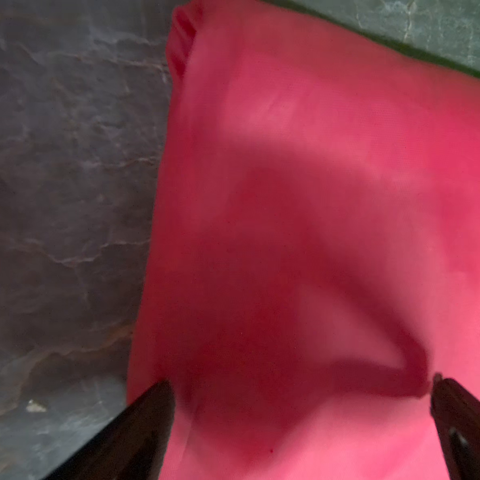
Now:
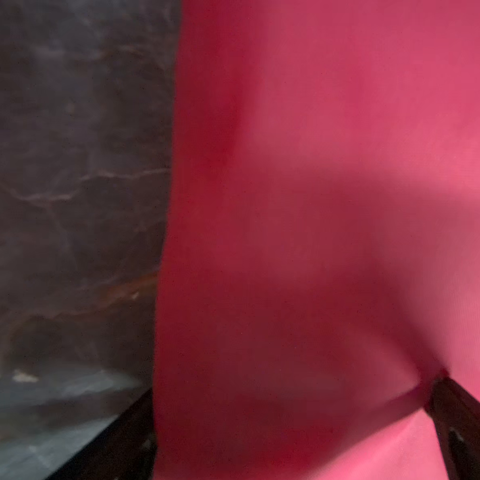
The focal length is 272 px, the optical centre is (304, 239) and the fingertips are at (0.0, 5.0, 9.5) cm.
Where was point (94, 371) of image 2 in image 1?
[93, 402]
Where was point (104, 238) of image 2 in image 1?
[114, 290]
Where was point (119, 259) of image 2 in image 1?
[124, 305]
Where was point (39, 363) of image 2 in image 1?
[50, 395]
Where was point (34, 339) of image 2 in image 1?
[48, 373]
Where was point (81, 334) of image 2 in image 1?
[87, 368]
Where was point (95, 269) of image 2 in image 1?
[104, 314]
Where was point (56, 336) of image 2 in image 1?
[67, 371]
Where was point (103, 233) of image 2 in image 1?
[113, 285]
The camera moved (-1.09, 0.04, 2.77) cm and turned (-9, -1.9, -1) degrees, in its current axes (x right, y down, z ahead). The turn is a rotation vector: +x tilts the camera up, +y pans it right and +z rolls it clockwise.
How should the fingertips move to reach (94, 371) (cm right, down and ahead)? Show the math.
In image 1: (93, 402)
Lens distortion: small
Corrected for the turn = (93, 402) rotated by (9, 1.9, 1) degrees = (120, 342)
Parallax in y = 342 − 371 = -29 px
Pixels from centre = 342 − 239 = 103 px
Depth = (focal length × move down − pixels from centre × move ahead) ÷ parallax = (272 × 0.04 − 103 × 2.77) ÷ (-29) = (10.88 − 285.31) ÷ (-29) = -274.43 ÷ (-29) = 9.5 cm
Right of the camera ≈ -7.3 cm
Down from the camera ≈ 4.3 cm
From the fingertips = (right, down, depth) − fingertips = (-7.3, 4.3, 9.5) − (0.0, 5.0, 9.5) = (-7.3, -0.7, 0.0) cm
Between the fingers? no
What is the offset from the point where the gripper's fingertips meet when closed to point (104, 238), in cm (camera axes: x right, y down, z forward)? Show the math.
In image 1: (114, 290)
Lens distortion: small
Corrected for the turn = (114, 290) rotated by (9, 1.9, 1) degrees = (129, 243)
Parallax in x = 129 − 104 = 25 px
Pixels from centre = 129 − 304 = -175 px
Depth = (focal length × move right − pixels from centre × move ahead) ÷ parallax = (272 × (-1.09) − (-175) × 2.77) ÷ 25 = (-296.48 − (-484.75)) ÷ 25 = 188.27 ÷ 25 = 7.5 cm
Right of the camera = (x − centre x) × depth ÷ focal length = (104 − 304) × 7.5 ÷ 272 = -5.5 cm
Down from the camera = (y − centre y) × depth ÷ focal length = (238 − 239) × 7.5 ÷ 272 = 0.0 cm
From the fingertips = (right, down, depth) − fingertips = (-5.5, 0.0, 7.5) − (0.0, 5.0, 9.5) = (-5.5, -5.0, -2.0) cm
Between the fingers? no
